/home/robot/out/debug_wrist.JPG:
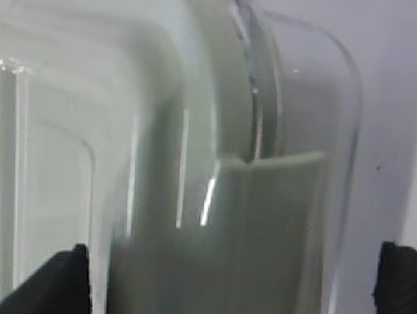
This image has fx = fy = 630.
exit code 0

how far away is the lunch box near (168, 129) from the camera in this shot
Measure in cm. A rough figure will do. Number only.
10
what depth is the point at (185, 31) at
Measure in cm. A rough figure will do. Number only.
10
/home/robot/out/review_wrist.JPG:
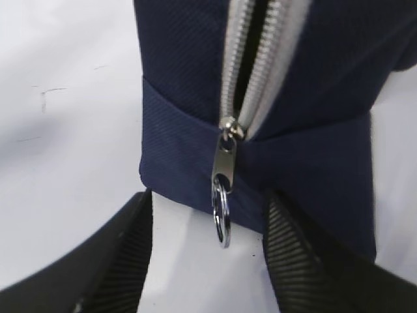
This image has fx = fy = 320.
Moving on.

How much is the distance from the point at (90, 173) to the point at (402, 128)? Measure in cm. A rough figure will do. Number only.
23
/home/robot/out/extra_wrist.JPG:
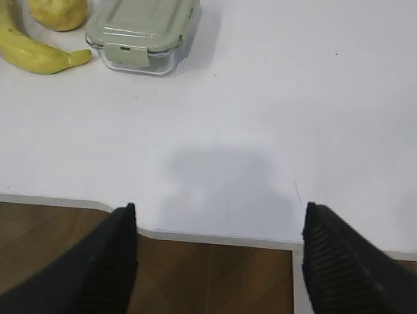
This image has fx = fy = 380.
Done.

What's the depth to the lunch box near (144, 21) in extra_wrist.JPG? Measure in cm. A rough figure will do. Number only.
40
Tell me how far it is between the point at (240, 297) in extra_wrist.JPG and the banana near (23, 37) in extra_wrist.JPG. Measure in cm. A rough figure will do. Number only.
98
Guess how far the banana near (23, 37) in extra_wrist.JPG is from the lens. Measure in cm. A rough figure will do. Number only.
43
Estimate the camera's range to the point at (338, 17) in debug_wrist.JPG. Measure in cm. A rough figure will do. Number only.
15
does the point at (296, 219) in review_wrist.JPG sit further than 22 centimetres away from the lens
no
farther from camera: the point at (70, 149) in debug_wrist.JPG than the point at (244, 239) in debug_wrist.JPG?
yes
